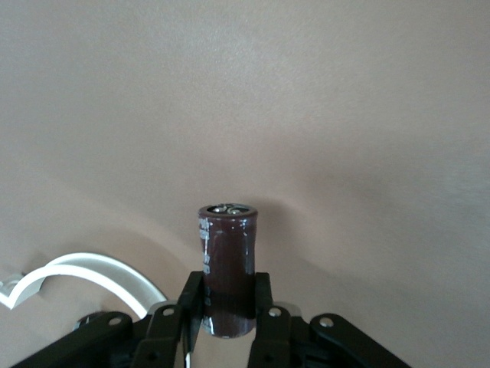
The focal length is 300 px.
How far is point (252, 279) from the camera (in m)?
0.15
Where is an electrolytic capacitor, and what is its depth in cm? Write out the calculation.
Location: (228, 269)
Opposite edges: (228, 204), (228, 338)
Size in the image = 338 − 204 = 134 px
Actual size ≈ 6.6 cm
Depth = focal length × actual size ÷ size in the image = 300 × 6.6 ÷ 134 = 14.8 cm
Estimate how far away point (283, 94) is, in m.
0.18
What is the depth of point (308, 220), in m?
0.19
